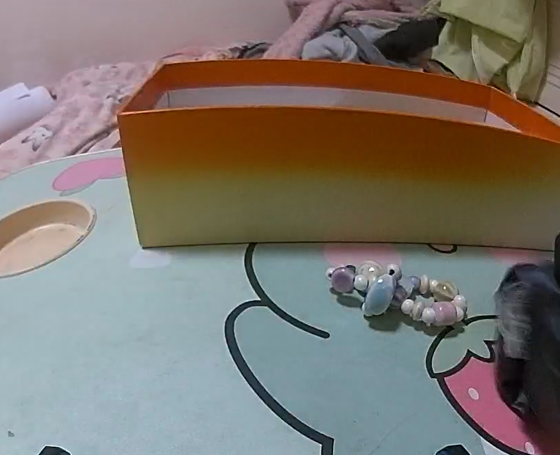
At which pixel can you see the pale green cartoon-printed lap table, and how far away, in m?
(131, 385), 0.126 m

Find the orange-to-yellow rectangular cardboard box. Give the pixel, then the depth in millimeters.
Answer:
[357,186], 184 millimeters

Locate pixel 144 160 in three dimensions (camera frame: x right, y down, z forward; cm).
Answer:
(-5.6, -3.1, 17.3)

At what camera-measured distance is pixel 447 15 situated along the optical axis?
1.012 m

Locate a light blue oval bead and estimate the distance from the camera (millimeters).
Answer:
[380, 294], 150 millimeters

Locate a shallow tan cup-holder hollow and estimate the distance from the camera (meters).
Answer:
[31, 239], 0.220 meters

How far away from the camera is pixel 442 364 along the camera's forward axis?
0.456 feet

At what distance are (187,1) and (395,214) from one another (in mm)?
1296

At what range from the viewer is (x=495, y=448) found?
10.8 cm

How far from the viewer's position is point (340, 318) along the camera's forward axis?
0.517 ft

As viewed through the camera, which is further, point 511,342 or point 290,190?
point 290,190

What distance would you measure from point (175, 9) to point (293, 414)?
1.376 metres

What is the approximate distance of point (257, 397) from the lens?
0.125m

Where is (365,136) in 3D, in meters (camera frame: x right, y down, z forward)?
(0.035, -0.039, 0.170)

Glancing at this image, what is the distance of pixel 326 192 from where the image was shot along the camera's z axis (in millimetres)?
186

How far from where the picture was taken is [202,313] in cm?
15.7

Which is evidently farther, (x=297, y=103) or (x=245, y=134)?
(x=297, y=103)

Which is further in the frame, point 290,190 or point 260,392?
point 290,190

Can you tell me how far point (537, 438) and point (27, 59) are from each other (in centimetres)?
152.5

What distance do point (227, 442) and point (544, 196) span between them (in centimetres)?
19.4

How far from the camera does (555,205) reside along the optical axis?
0.196m
